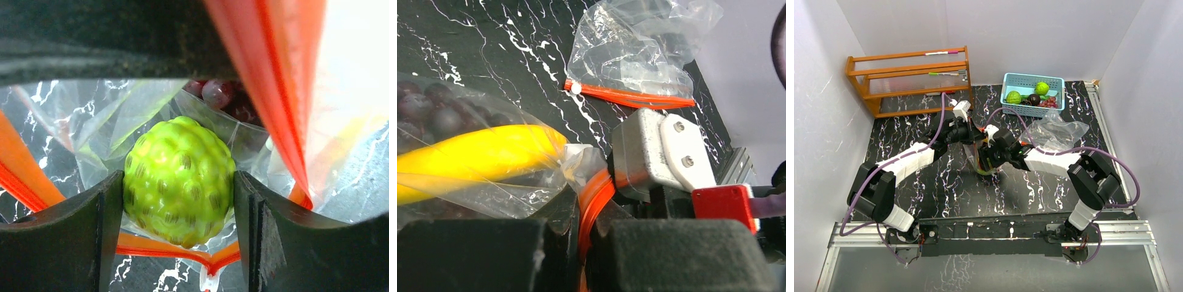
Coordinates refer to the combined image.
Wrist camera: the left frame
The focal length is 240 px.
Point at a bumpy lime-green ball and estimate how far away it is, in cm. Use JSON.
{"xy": [180, 170], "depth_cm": 11.9}
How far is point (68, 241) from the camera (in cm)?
7.2
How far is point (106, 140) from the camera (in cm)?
21.0
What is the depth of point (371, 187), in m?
0.164
